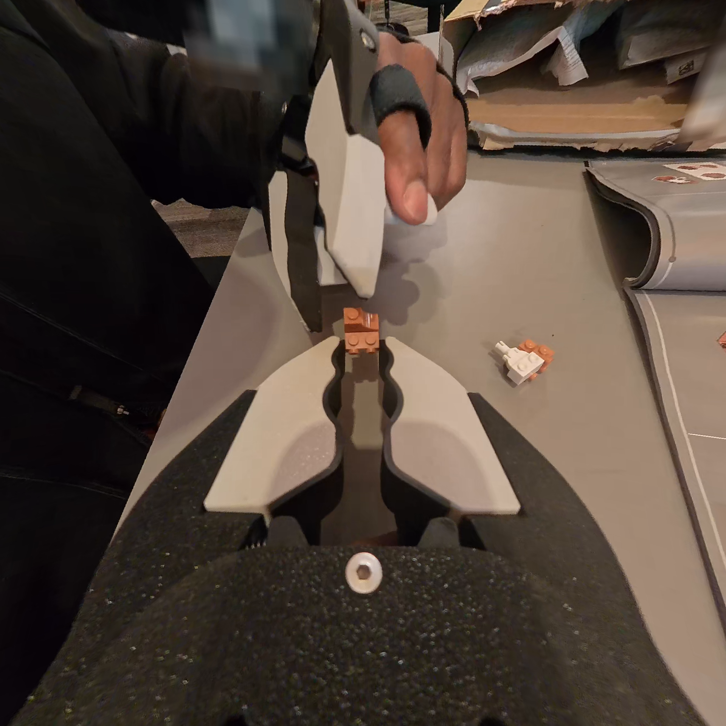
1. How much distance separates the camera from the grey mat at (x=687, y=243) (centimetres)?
16.3
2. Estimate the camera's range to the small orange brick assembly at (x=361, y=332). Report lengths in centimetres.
14.2
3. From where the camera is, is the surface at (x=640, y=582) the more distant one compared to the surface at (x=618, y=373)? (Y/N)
N
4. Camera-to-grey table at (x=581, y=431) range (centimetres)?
15.6
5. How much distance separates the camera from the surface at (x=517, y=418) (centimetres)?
16.5
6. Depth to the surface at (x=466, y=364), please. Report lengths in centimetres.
18.6
